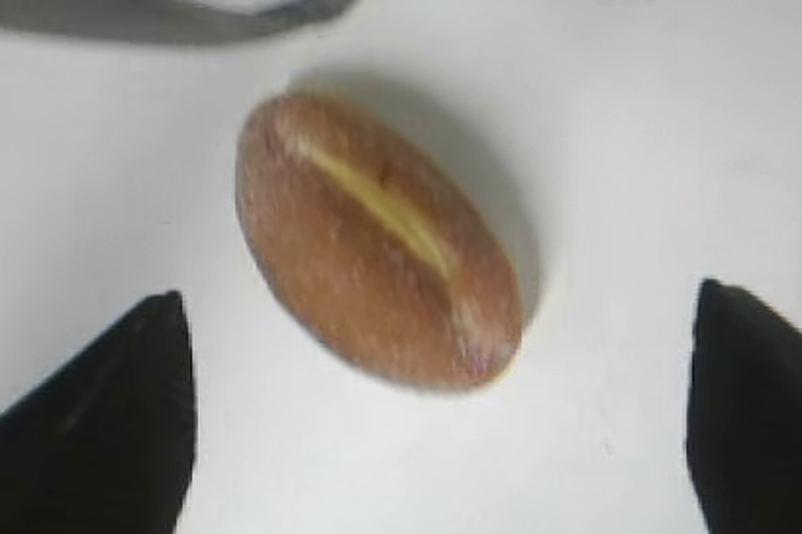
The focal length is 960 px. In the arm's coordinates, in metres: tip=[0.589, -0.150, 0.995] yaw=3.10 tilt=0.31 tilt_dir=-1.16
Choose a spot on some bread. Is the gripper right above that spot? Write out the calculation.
Bread: at (375, 252)
Spot straight below the gripper: (510, 140)
Offset right in the picture ≈ -0.036 m
Offset up in the picture ≈ -0.025 m
Picture right, in the arm's axes = (cos(yaw), sin(yaw)) = (cos(3.10), sin(3.10)) = (-0.999, 0.042)
Picture up, in the arm's axes = (-sin(yaw), cos(yaw)) = (-0.042, -0.999)
Move = offset right × picture right + offset up × picture up = -0.036 × (-0.999, 0.042) + (-0.025) × (-0.042, -0.999) = (0.037, 0.023) m
New position = tip + move = (0.589, -0.150) + (0.037, 0.023) = (0.626, -0.127) m
Length of the move = √(0.037² + 0.023²) = 0.044 m
Lined up (within 0.02 m)? 0.044 ≥ 0.02, so no
